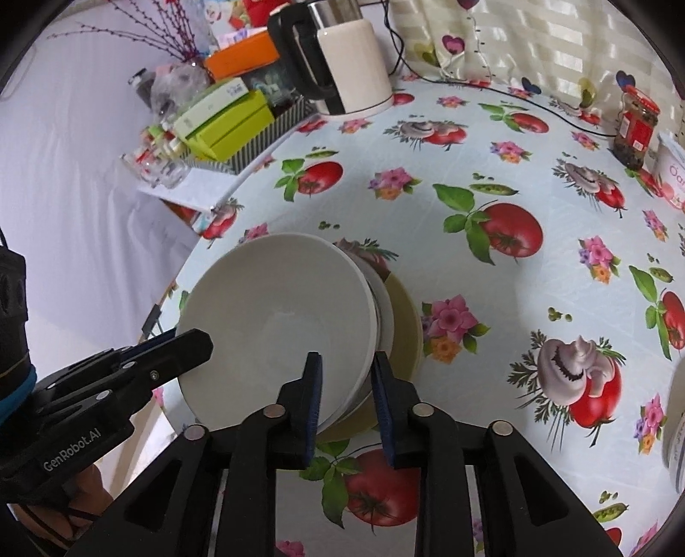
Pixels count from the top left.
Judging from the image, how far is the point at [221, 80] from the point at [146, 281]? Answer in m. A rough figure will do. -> About 0.87 metres
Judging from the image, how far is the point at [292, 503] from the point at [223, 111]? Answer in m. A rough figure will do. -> About 0.57 metres
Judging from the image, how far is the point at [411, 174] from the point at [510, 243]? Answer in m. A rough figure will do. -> About 0.14 metres
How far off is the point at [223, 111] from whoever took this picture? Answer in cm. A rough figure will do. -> About 36 centimetres
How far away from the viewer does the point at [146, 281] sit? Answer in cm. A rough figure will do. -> About 92 centimetres
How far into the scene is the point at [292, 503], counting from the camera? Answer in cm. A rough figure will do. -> About 17 centimetres
